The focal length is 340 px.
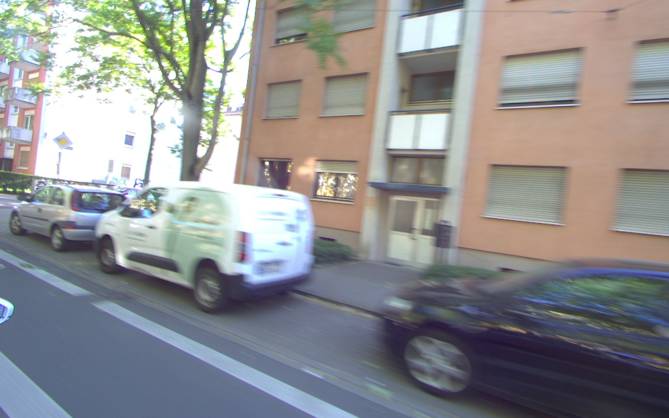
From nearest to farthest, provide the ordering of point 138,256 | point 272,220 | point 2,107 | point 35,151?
point 272,220 → point 138,256 → point 35,151 → point 2,107

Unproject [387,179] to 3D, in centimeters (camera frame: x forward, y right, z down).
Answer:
(1123, 168, -122)

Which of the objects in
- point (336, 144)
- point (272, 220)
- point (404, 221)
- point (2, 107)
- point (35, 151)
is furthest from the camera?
point (2, 107)

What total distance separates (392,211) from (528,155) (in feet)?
13.4

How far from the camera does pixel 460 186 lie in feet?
31.3

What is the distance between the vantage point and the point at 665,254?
752 cm

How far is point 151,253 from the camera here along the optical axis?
18.0 feet

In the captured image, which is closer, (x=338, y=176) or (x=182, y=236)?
(x=182, y=236)

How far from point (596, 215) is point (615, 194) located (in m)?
0.60

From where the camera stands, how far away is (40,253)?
24.0 feet

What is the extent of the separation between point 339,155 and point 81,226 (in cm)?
750

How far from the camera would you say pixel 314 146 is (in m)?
12.4

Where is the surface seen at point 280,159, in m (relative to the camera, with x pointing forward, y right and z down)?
(13.46, -2.17, -2.22)

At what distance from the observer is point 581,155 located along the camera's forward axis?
27.4ft

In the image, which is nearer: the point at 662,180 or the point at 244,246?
the point at 244,246

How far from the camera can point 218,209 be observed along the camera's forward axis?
489 centimetres

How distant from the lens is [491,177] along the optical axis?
950 centimetres

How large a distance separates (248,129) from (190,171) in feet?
10.3

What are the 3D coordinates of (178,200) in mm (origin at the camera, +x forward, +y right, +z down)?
(5351, -2446, -267)

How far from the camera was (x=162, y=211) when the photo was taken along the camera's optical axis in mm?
5472

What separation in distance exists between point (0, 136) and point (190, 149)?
950 inches

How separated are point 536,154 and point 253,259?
782 cm

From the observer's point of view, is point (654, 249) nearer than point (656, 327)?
No
